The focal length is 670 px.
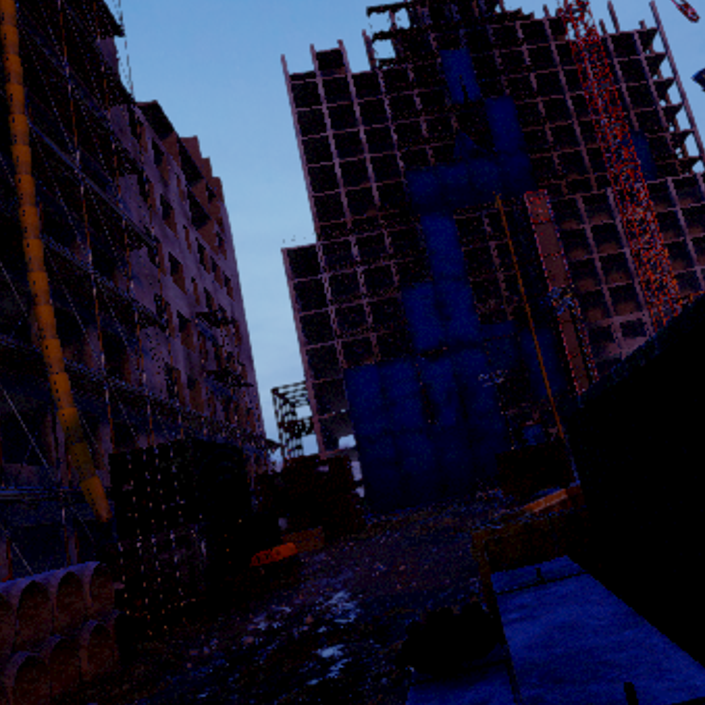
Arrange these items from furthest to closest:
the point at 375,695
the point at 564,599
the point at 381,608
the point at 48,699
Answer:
the point at 381,608
the point at 48,699
the point at 375,695
the point at 564,599

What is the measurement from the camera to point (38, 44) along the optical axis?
83.3 feet

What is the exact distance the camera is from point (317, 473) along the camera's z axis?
45.0 m

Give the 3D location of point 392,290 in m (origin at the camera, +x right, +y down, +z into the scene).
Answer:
(4.92, -7.24, 76.25)

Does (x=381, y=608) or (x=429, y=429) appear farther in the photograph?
(x=429, y=429)

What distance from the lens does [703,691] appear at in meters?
1.82

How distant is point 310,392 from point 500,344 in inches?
857

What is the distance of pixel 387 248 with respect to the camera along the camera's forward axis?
256 ft

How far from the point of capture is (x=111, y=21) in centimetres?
3596

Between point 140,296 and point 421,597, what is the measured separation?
26784 millimetres

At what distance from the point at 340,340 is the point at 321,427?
34.5ft

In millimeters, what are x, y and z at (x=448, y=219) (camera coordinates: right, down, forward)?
(11473, -15621, 76456)

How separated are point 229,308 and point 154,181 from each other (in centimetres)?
1728

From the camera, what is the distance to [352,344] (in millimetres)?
78677

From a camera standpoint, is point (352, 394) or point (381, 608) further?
point (352, 394)

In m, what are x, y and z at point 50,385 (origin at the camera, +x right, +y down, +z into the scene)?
(-7.91, 0.85, 19.46)

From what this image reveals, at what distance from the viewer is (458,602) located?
12.6 m

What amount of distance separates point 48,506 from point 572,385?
59.6 m

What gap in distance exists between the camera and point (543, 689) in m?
2.21

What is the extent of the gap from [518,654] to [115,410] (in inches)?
1158

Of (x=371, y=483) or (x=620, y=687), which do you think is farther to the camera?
(x=371, y=483)

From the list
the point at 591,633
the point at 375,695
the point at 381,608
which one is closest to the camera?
the point at 591,633

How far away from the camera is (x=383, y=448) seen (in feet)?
236
